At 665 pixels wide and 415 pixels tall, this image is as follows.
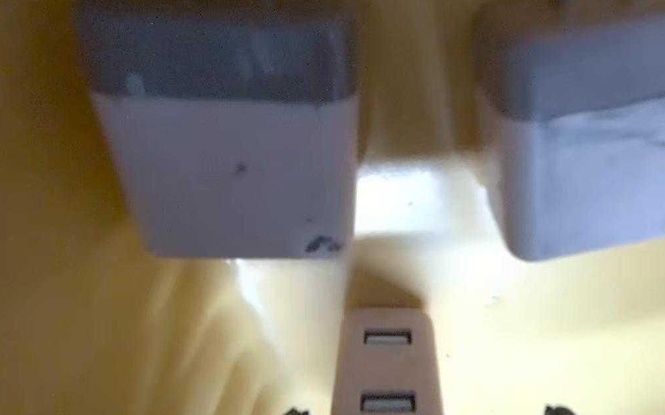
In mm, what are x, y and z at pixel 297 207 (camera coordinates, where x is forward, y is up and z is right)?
(72, 0, -5)

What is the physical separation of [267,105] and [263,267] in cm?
6.2

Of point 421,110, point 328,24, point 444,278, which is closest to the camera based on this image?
point 328,24

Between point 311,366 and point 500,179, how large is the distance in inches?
3.41

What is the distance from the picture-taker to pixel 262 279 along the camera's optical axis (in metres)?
0.121

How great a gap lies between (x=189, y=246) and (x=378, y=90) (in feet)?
0.149

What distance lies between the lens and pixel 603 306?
0.392 feet

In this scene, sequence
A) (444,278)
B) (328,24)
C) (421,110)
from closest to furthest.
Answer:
1. (328,24)
2. (421,110)
3. (444,278)

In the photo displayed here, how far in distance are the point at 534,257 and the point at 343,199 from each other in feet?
0.114

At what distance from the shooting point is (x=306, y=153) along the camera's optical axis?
0.221 ft

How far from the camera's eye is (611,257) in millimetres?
110

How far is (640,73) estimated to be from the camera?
2.27 inches

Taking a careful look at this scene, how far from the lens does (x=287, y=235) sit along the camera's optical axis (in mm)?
74

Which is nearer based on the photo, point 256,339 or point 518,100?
point 518,100

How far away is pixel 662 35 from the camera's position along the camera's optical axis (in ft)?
0.183

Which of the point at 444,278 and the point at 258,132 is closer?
the point at 258,132

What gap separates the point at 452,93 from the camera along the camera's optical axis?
0.091 metres

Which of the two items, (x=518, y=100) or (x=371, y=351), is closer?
(x=518, y=100)

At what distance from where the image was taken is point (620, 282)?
115 millimetres

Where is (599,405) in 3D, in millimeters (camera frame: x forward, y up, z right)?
(143, -64, 92)

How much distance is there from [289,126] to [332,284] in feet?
0.207

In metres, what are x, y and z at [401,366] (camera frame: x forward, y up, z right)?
(0.102, -0.033, 0.016)

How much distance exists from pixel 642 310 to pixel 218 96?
0.421ft
